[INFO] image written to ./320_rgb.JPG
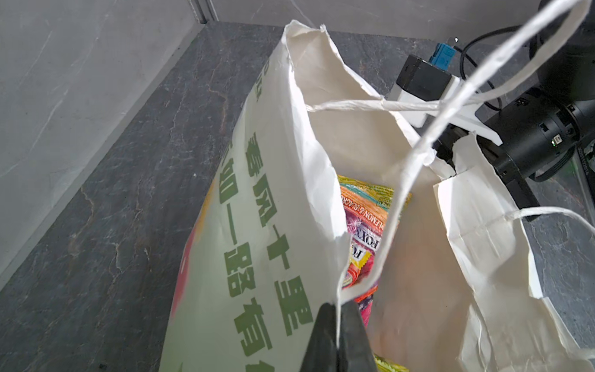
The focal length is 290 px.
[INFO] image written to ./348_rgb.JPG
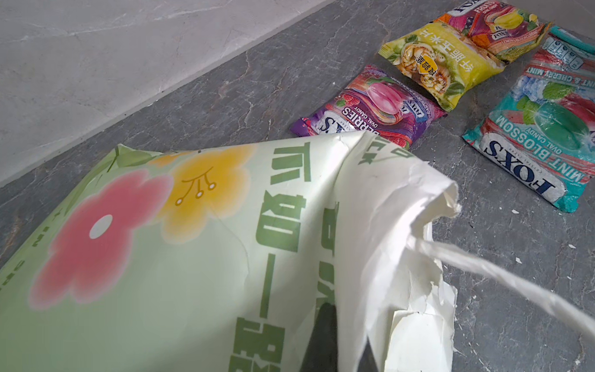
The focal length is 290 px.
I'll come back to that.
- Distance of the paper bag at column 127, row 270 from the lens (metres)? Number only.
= 0.138
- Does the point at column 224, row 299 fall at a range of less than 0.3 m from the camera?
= Yes.
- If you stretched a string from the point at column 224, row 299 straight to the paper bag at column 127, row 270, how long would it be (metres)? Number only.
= 0.047
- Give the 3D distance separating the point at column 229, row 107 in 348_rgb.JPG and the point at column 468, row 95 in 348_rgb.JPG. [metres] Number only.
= 0.340
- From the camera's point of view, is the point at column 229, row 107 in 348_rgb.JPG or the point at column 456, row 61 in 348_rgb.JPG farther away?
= point at column 229, row 107 in 348_rgb.JPG
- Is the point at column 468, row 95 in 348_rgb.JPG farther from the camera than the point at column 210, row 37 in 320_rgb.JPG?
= No.
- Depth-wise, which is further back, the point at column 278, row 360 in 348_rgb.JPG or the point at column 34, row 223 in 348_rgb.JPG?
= point at column 34, row 223 in 348_rgb.JPG
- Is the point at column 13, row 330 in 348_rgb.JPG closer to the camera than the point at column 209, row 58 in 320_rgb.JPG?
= Yes.
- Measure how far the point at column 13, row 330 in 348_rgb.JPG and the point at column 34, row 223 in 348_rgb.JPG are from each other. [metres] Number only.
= 0.279
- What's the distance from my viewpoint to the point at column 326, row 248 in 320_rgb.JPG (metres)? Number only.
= 0.102
